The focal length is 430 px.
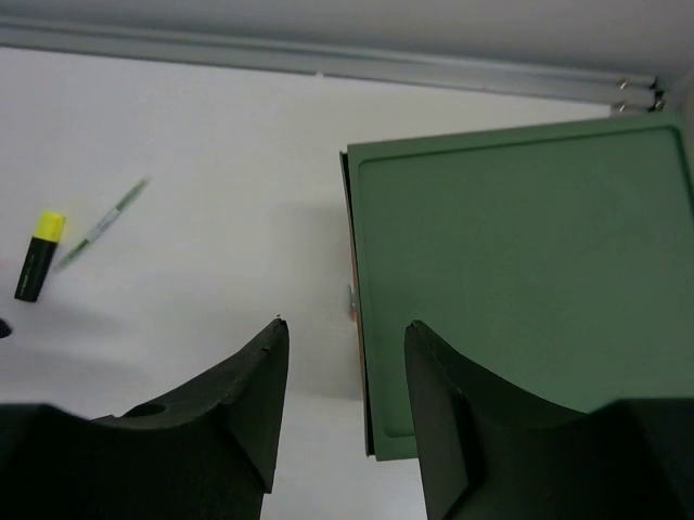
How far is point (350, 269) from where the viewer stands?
0.472 m

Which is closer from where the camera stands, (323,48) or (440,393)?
(440,393)

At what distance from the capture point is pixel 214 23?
21.06 inches

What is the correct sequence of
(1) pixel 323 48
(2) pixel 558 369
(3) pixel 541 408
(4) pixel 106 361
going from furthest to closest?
1. (1) pixel 323 48
2. (4) pixel 106 361
3. (2) pixel 558 369
4. (3) pixel 541 408

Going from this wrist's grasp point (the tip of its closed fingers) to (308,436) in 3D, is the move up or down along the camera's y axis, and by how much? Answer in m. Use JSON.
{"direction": "down", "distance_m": 0.157}

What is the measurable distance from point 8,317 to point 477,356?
1.725 ft

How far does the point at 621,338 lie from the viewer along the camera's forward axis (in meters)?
0.233

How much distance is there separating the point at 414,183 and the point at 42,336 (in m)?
0.465

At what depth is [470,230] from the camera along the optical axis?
0.250 metres

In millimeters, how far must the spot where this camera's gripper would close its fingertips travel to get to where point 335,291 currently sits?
320

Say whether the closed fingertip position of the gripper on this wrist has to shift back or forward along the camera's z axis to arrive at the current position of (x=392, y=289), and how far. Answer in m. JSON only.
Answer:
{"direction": "forward", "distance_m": 0.098}

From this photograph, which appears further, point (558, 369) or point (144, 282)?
point (144, 282)

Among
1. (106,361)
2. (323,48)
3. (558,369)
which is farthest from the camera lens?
(323,48)

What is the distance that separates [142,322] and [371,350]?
1.114ft

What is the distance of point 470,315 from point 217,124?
0.405 metres

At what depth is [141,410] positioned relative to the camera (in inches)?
2.85

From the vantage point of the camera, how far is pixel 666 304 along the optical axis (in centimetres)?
23.6

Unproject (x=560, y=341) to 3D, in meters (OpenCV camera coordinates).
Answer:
(0.113, 0.042, 0.234)

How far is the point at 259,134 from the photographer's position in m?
0.504

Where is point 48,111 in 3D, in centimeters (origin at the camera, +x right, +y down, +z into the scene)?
(-38.2, -19.2, 52.5)

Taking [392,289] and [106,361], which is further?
[106,361]

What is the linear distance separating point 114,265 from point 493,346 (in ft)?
1.427

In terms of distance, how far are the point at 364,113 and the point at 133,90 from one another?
289mm

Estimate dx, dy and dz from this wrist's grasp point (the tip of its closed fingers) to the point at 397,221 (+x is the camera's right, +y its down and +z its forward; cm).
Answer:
(2.8, -4.7, 10.4)

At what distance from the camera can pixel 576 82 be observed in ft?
1.655

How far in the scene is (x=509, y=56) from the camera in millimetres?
522

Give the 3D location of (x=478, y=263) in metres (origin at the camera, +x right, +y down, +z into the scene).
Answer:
(0.071, -0.001, 0.246)
